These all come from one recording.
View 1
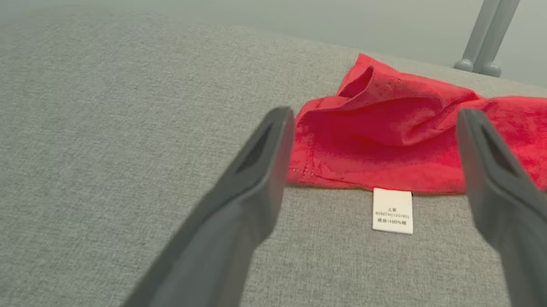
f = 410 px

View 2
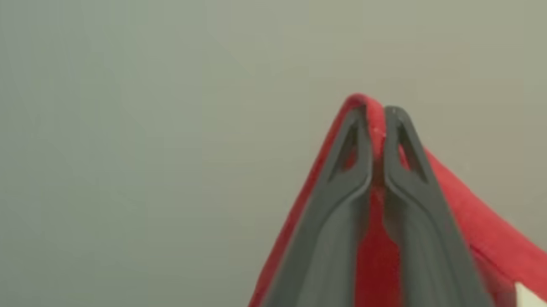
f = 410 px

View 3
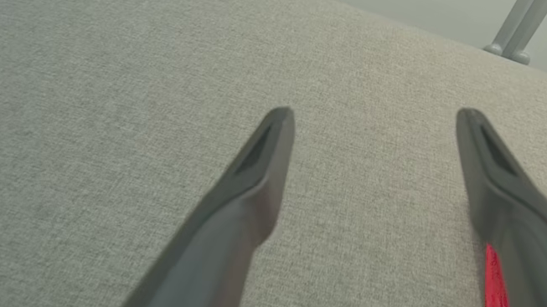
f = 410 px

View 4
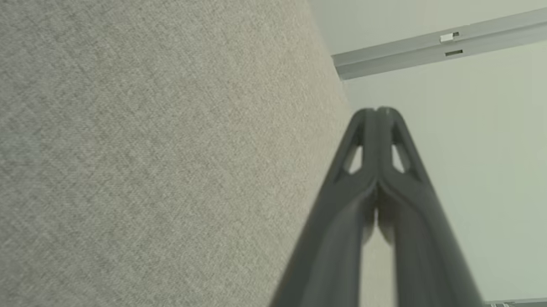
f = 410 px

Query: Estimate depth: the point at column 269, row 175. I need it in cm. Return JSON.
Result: {"estimate_cm": 28.9}
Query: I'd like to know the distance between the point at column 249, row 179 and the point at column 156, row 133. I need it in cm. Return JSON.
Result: {"estimate_cm": 7.4}
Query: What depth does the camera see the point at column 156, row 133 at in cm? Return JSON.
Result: {"estimate_cm": 20.9}
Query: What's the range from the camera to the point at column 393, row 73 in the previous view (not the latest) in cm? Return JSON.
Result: {"estimate_cm": 32.9}
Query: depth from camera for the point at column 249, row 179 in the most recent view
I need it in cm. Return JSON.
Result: {"estimate_cm": 26.6}
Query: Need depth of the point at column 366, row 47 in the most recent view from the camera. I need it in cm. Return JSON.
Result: {"estimate_cm": 74.5}
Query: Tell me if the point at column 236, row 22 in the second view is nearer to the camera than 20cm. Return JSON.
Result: {"estimate": false}
